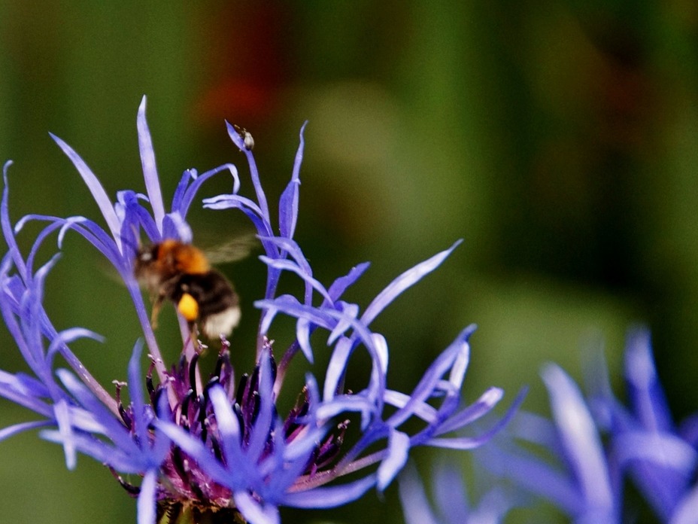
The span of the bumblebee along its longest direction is 0.015m.
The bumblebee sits 0.206m from the camera.
